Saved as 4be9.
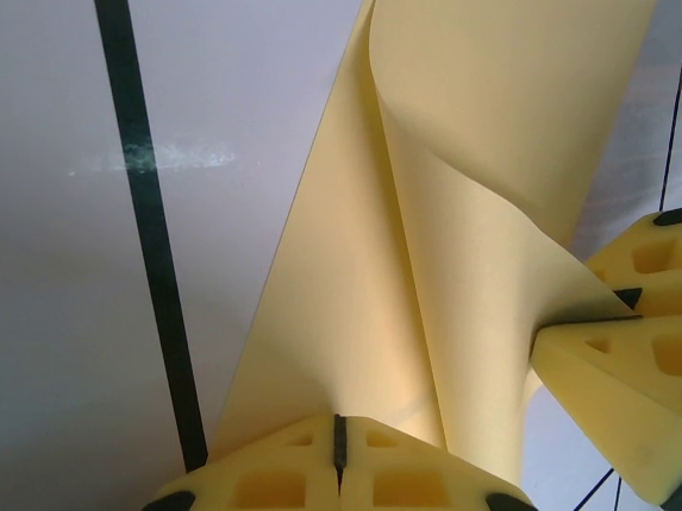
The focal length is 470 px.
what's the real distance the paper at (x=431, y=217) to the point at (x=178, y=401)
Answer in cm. 5.4 centimetres
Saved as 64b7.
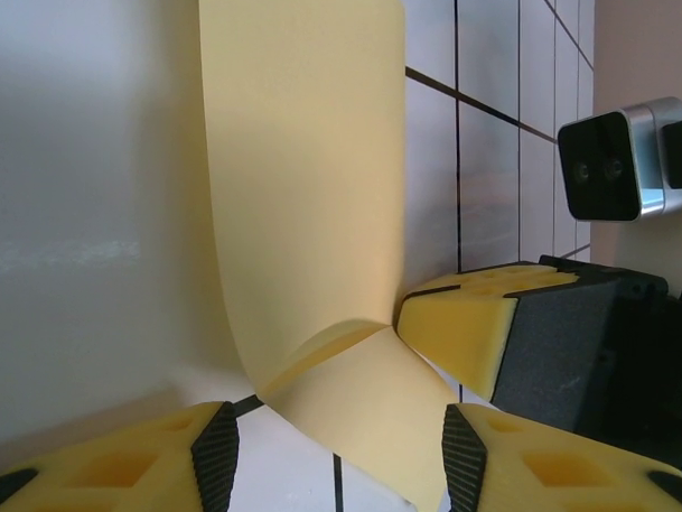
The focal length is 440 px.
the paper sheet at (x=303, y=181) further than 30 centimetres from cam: no
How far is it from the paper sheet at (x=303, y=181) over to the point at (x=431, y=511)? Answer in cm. 15.9 centimetres
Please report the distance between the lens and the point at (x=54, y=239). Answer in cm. 7.5 centimetres
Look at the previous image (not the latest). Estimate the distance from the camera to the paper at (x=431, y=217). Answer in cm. 8.7 centimetres
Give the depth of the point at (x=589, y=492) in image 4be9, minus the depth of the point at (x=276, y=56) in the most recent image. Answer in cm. 9.2 centimetres
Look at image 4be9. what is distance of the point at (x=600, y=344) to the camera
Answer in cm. 10.2 centimetres
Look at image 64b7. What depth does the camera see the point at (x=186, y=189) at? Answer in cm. 9.6 centimetres
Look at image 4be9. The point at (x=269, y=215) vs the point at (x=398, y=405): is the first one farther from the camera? no
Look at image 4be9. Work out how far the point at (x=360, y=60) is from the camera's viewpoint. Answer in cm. 8.3 centimetres
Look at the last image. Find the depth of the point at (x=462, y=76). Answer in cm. 21.2 centimetres
